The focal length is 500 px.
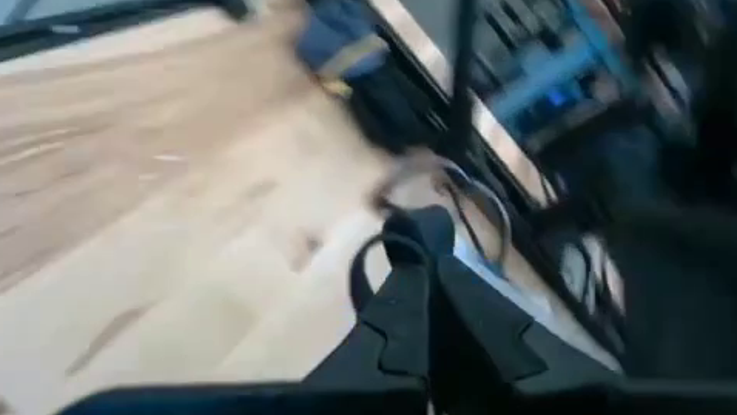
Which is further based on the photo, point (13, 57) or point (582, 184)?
point (582, 184)

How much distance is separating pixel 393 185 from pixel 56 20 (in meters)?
0.26

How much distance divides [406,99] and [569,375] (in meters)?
0.40

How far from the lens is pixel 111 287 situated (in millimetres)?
238

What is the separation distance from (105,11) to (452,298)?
0.32 m

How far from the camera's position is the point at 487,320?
7.5 centimetres

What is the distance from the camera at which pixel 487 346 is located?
67 mm

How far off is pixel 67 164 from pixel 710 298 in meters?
0.27

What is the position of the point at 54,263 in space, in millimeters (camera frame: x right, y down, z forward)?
(-140, 25, 227)

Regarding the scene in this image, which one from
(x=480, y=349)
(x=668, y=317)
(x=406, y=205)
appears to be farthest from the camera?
(x=406, y=205)

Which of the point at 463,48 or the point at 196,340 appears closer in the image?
the point at 196,340

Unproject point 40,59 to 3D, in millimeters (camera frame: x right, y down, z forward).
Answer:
(-174, -79, 269)

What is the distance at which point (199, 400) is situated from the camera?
0.04 metres

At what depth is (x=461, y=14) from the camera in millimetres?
424

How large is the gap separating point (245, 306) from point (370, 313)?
21.8 cm

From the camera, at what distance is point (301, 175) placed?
0.36 meters

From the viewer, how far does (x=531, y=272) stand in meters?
0.52

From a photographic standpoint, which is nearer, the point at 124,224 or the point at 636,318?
the point at 636,318

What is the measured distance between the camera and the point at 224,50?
1.210ft

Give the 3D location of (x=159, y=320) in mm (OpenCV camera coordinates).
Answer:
(-101, 54, 246)

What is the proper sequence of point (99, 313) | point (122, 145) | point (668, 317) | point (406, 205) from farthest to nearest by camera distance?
point (406, 205) > point (122, 145) > point (99, 313) > point (668, 317)

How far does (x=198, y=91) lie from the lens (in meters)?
0.33

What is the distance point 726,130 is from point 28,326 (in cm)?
25.0
